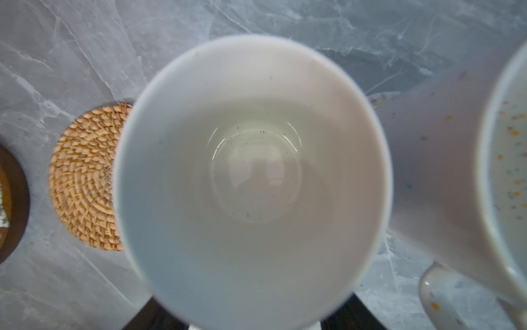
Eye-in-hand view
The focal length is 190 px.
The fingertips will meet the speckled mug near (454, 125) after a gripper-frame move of 0.06 m to the right, 0.07 m up and 0.01 m back.
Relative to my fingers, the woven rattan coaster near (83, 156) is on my left.
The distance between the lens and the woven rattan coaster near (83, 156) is 0.15 m.
